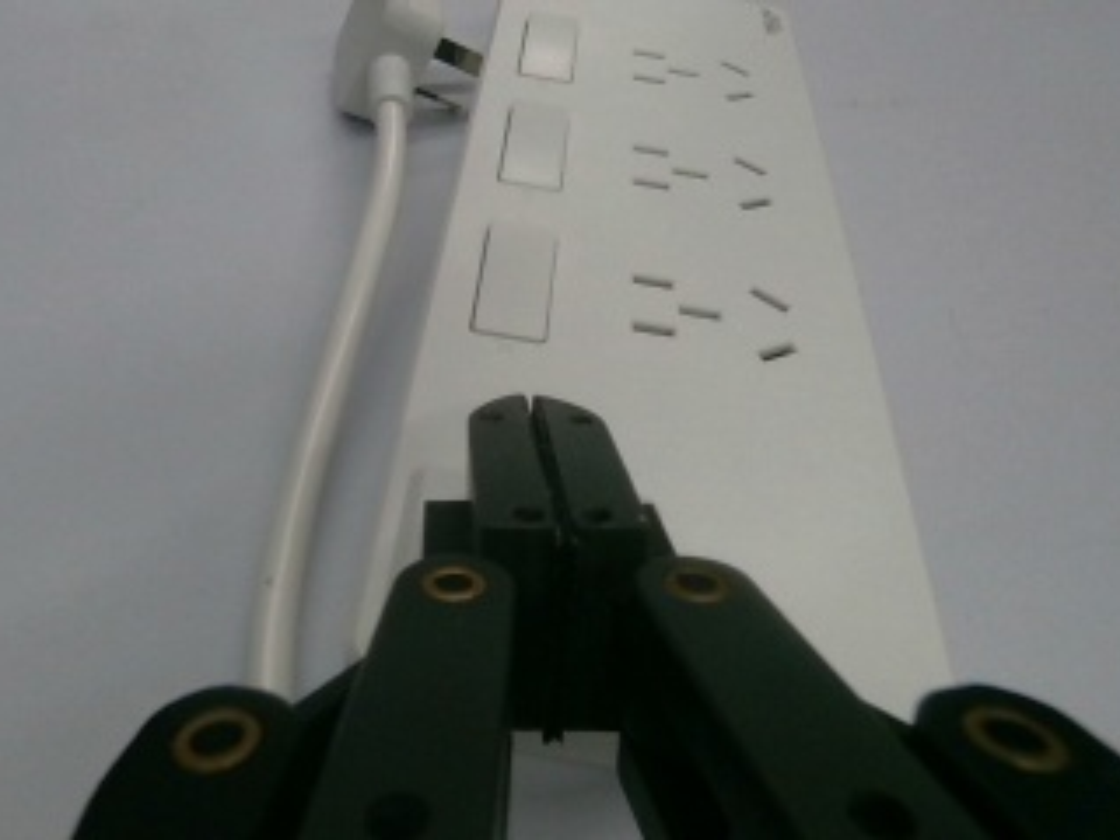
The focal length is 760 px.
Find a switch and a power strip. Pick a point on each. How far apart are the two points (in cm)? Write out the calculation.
Switch: at (509, 309), depth ≈ 14.0 cm
Power strip: at (645, 295), depth ≈ 14.6 cm
Difference across the image ≈ 2.7 cm
Depth difference = 14.6 − 14.0 = 0.6 cm
Total distance = √(difference across the image² + depth difference²) = √(2.7² + 0.6²) = 2.8 cm
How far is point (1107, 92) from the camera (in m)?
0.264
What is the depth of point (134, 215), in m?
0.183
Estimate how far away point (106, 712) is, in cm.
11.7
